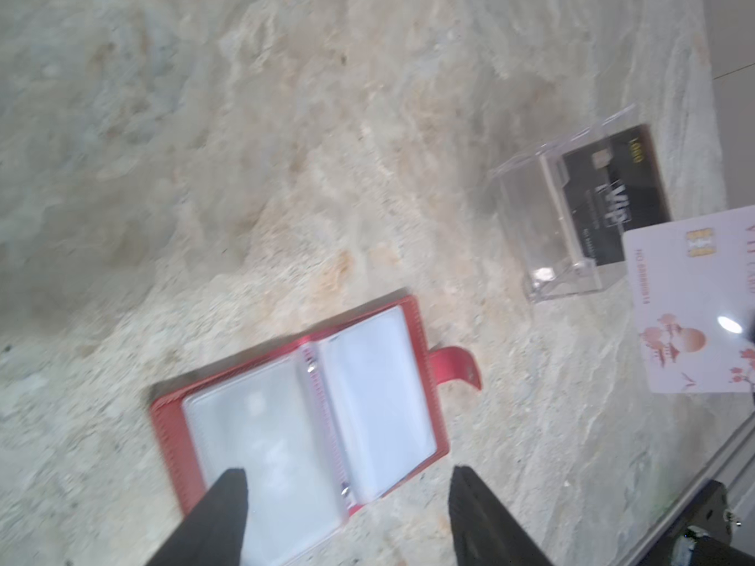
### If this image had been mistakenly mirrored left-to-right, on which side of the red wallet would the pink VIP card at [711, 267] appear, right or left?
left

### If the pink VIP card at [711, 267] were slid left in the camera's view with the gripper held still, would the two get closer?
yes

